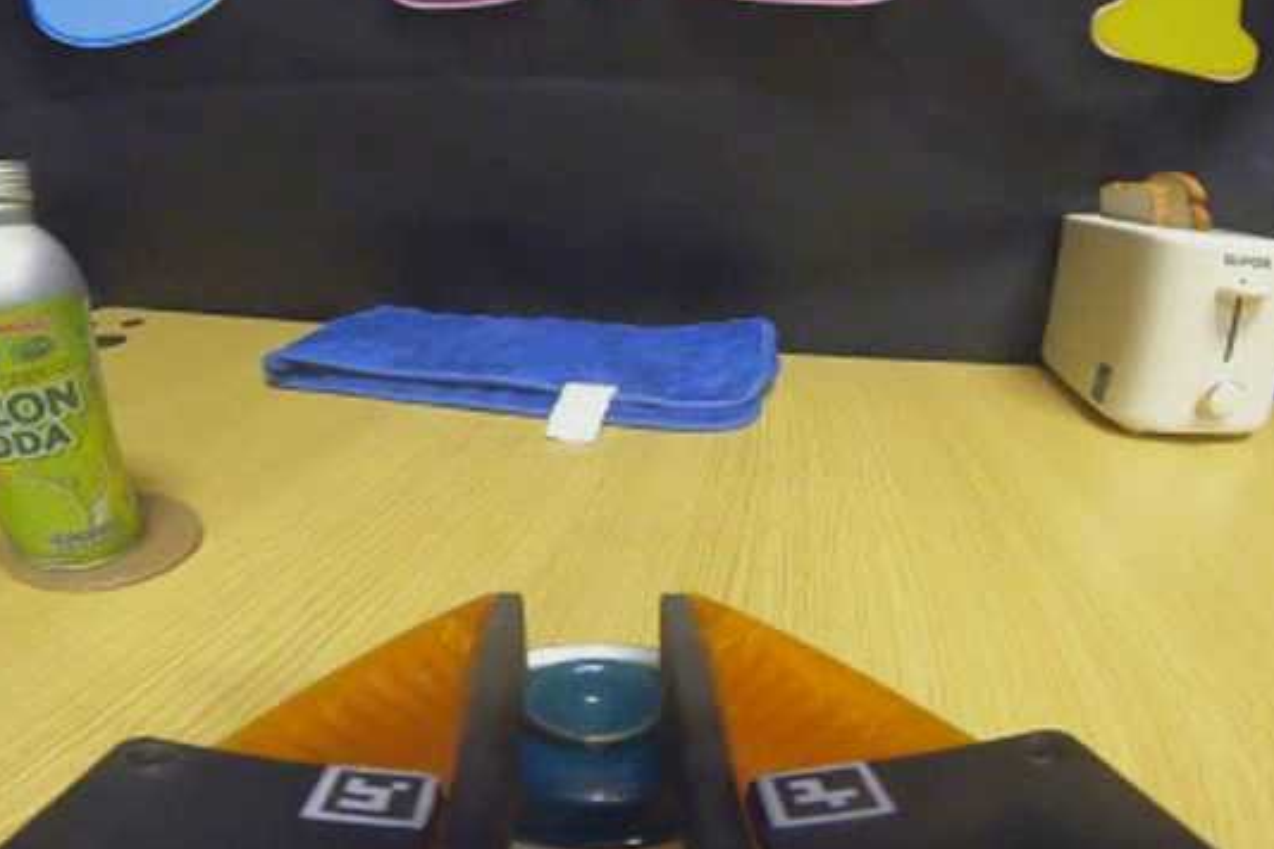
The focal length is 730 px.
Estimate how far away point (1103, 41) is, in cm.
36.8
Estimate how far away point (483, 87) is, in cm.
48.4
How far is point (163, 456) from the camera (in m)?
0.337
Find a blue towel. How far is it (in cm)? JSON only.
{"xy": [399, 356], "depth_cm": 48.1}
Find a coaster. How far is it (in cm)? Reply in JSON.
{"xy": [165, 523], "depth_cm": 26.8}
